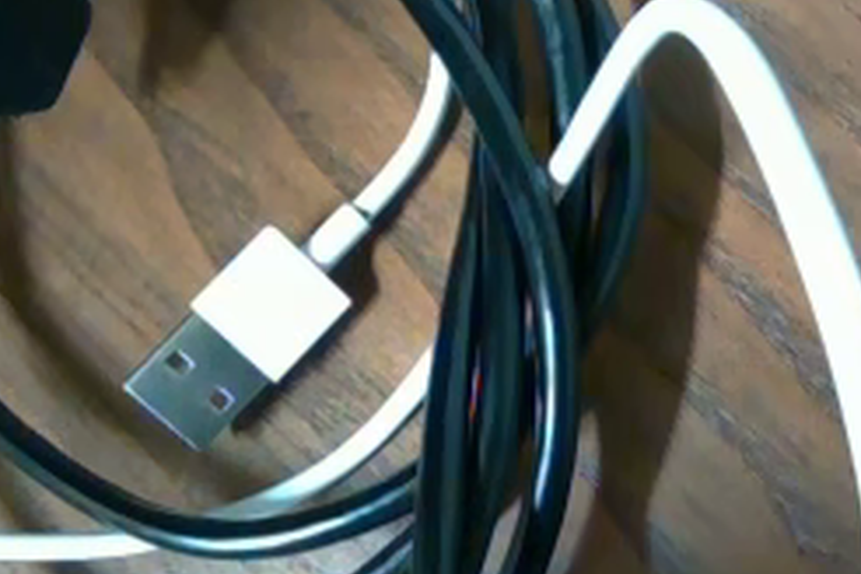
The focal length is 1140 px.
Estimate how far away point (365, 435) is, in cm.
13.5
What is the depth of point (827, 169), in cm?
12.8
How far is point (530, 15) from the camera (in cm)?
13.7
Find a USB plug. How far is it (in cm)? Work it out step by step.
Location: (274, 302)
Edge pixels: (157, 419), (313, 264)
Apparent size = √((313 − 157)² + (419 − 264)²) = 220 px
True size ≈ 2.7 cm
Depth = focal length × true size / apparent size = 1140 × 2.7 / 220 = 14.0 cm
